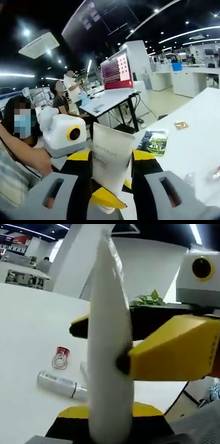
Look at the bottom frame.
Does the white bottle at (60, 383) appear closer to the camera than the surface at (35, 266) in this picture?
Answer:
yes
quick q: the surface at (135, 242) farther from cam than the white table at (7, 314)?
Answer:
yes
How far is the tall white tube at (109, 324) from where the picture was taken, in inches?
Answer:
Estimated at 2.6 inches.
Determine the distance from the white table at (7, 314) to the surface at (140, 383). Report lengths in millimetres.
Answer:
~562 millimetres
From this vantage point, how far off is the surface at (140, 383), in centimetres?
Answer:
Its depth is about 43.6 centimetres.
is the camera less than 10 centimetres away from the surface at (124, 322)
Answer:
yes
